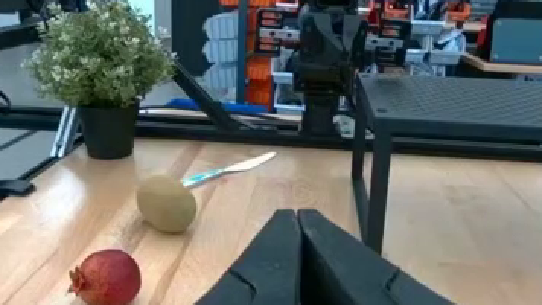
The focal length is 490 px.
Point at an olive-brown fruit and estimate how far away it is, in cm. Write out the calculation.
Pixel: (163, 197)
Edges: (144, 181), (188, 226)
Size in pixels = sqrt((188 - 144)**2 + (226 - 181)**2) = 63 px
Physical size ~ 6.3 cm
Distance from the camera = focal length * physical size / size in pixels = 490 * 6.3 / 63 = 49.0 cm
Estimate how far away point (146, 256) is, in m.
0.453
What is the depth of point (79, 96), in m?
0.611
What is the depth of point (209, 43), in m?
2.955
